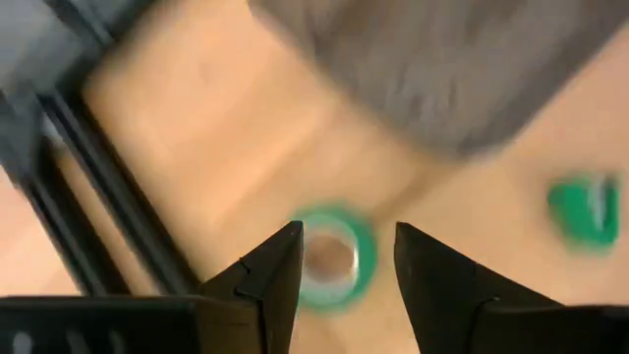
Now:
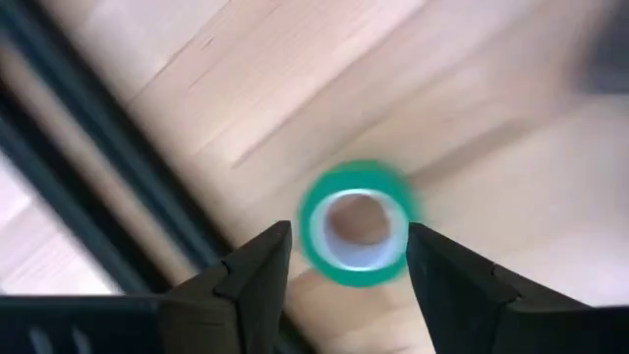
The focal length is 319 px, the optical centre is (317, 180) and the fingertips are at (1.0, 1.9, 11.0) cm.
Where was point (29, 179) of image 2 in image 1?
[58, 235]
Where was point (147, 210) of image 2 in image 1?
[140, 254]
